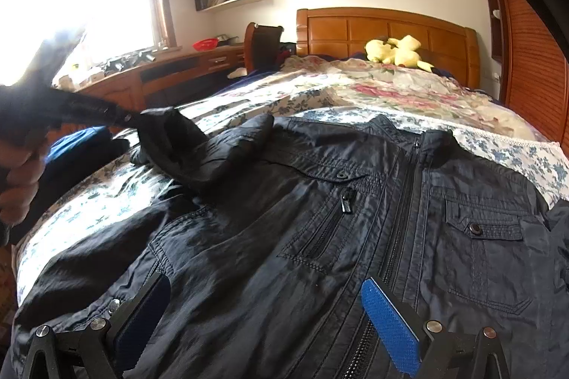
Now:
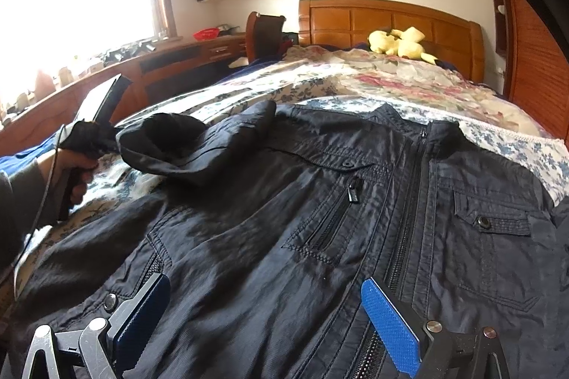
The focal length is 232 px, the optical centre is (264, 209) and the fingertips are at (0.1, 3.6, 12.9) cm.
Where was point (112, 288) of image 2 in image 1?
[116, 294]
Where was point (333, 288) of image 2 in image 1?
[325, 294]
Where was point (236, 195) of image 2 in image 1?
[234, 207]
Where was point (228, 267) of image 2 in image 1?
[226, 274]
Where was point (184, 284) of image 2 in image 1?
[184, 290]
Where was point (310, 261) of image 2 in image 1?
[303, 269]
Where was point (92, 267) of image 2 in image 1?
[96, 274]
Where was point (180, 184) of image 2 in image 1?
[180, 196]
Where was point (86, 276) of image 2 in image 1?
[91, 282]
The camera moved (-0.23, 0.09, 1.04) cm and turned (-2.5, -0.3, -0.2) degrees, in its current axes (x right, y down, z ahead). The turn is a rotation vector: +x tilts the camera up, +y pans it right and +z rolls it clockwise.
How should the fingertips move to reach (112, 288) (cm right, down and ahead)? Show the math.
In image 1: (116, 294)
Lens distortion: too large to triangulate
Depth by eye ~ 13.5 cm
Right of the camera ~ -11.1 cm
Down from the camera ~ 5.8 cm
From the fingertips = (right, down, depth) - fingertips = (-11.1, 5.8, 13.5) - (0.1, 3.6, 12.9) = (-11.2, 2.2, 0.6) cm
If I closed now, would that point be between the fingertips? no
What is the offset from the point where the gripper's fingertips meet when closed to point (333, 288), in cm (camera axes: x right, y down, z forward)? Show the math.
In image 1: (325, 294)
Lens distortion: small
With the camera's turn undone = (325, 294) rotated by (2.5, 0.3, 0.2) degrees = (325, 283)
Shift in x = 325 - 333 = -8 px, too small to triangulate
Depth by eye ~ 13.1 cm
Right of the camera ~ 4.2 cm
Down from the camera ~ 4.8 cm
From the fingertips = (right, down, depth) - fingertips = (4.2, 4.8, 13.1) - (0.1, 3.6, 12.9) = (4.1, 1.2, 0.2) cm
If I closed now, would that point be between the fingertips? maybe
